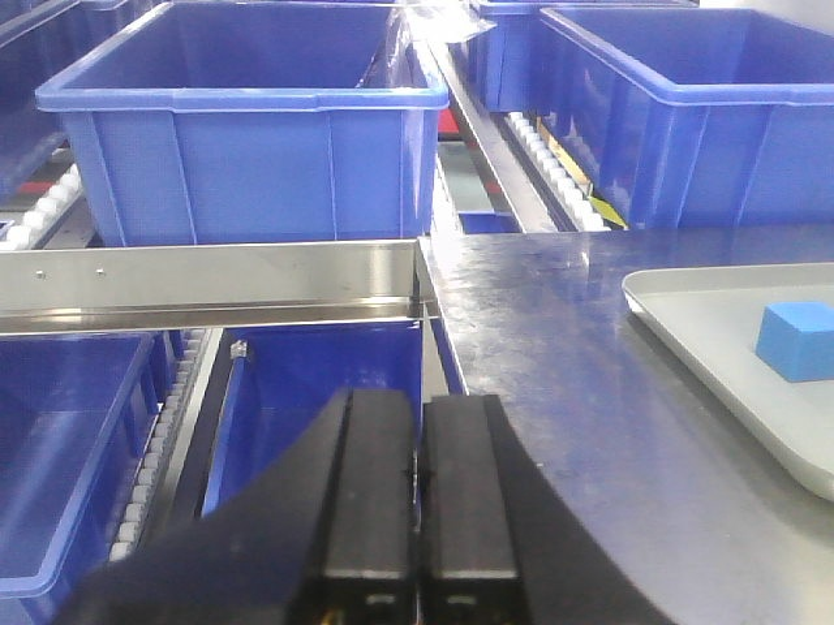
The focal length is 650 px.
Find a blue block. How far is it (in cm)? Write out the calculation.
Position in the image: (798, 341)
Endpoints: (794, 302), (794, 382)
Size in the image = 382 - 302 = 80 px
Physical size ≈ 4.8 cm
Distance from the camera = focal length × physical size / size in the image = 650 × 4.8 / 80 = 39.0 cm
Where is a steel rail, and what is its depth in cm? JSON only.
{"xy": [210, 279], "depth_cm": 63.8}
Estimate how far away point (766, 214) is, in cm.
65.6
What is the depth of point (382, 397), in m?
0.11
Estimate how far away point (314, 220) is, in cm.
62.1
